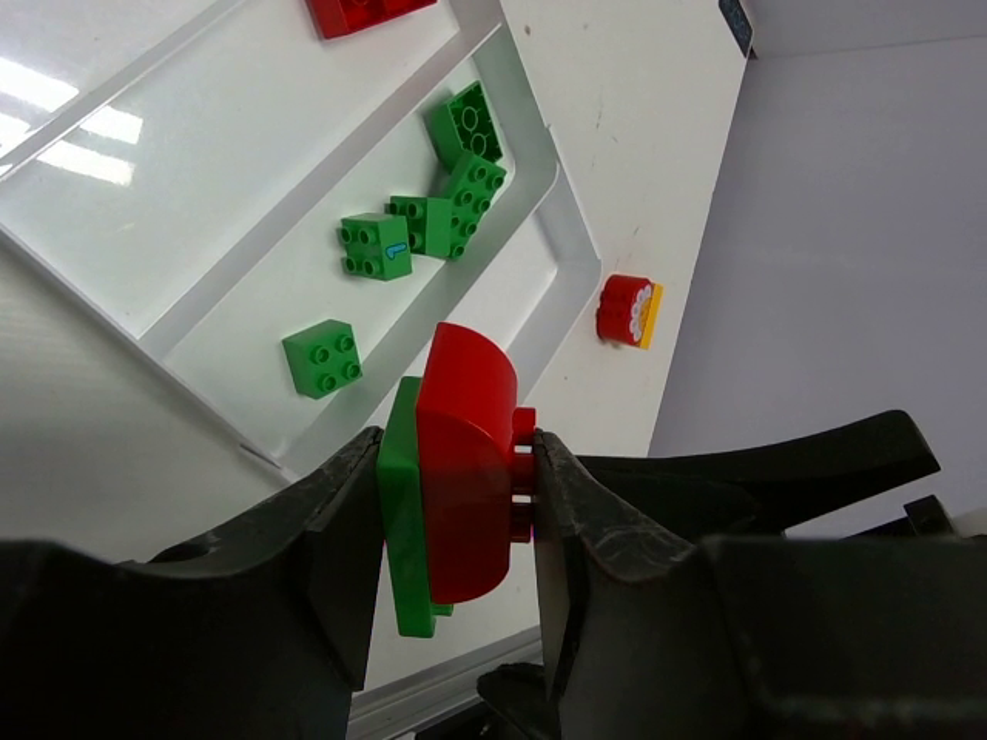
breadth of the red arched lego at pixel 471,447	0.8 in
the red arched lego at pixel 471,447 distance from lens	4.7 in
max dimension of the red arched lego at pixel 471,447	2.6 in
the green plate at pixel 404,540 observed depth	5.4 in
